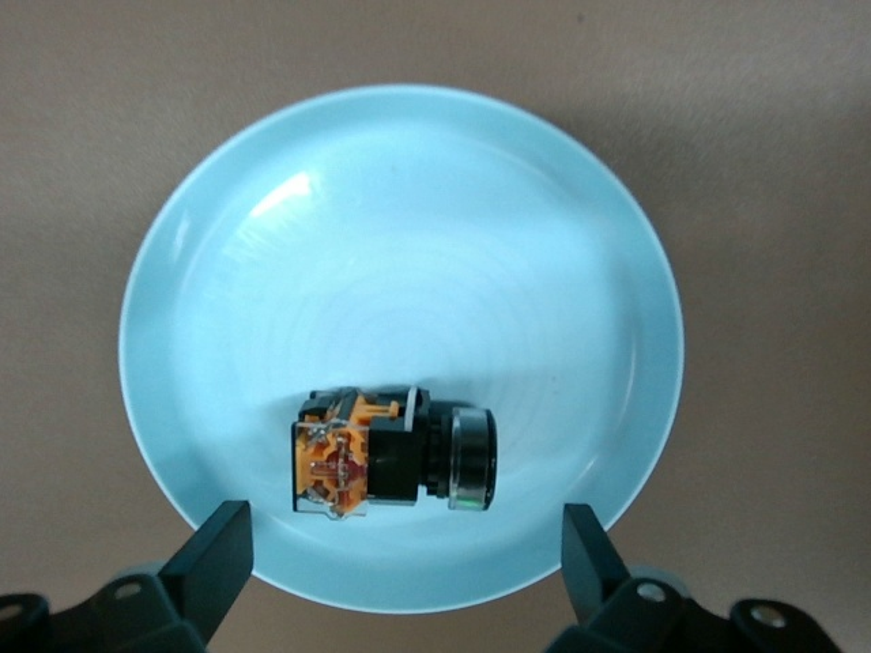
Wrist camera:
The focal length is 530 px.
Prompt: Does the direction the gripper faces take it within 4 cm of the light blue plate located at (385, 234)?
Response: no

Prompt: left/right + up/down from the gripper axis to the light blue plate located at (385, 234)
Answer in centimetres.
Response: left: 0.8 and up: 9.4

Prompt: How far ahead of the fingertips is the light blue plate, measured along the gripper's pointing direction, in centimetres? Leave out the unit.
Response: 2.2

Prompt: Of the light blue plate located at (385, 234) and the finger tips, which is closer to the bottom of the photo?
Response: the finger tips

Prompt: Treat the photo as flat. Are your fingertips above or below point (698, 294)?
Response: below

